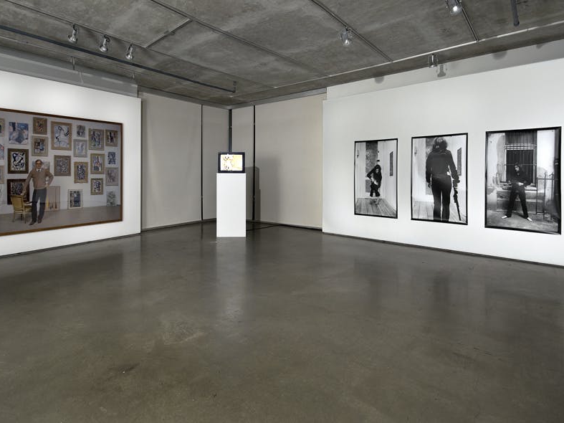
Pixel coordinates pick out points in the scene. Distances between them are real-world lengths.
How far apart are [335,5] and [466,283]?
4487 millimetres

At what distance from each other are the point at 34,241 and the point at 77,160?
196cm

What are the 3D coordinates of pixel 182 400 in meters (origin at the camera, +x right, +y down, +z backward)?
(-0.69, 1.31, -2.40)

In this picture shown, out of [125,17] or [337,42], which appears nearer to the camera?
[125,17]

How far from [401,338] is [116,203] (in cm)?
744

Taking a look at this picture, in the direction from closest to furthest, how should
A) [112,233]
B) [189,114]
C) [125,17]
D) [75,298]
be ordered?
[75,298]
[125,17]
[112,233]
[189,114]

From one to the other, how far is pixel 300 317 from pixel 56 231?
6.18 m

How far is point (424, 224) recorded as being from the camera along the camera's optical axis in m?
7.78

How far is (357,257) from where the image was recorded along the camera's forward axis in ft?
22.2

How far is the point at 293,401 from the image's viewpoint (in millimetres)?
2417

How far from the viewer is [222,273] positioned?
5.56 metres

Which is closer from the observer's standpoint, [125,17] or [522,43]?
[125,17]

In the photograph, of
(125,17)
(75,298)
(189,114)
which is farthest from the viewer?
(189,114)

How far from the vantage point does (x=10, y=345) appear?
3.12 meters

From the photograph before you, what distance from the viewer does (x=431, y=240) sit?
7.70m

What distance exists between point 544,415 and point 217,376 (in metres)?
2.24

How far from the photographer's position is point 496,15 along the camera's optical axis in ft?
17.8

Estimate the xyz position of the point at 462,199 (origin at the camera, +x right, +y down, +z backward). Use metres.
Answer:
(3.65, -0.24, -7.23)

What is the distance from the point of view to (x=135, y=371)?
108 inches

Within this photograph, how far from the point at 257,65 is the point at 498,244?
617 centimetres

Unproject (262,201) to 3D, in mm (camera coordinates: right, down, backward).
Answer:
(-661, -323, -11671)

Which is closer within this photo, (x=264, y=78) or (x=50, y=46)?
(x=50, y=46)

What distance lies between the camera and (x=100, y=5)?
499cm
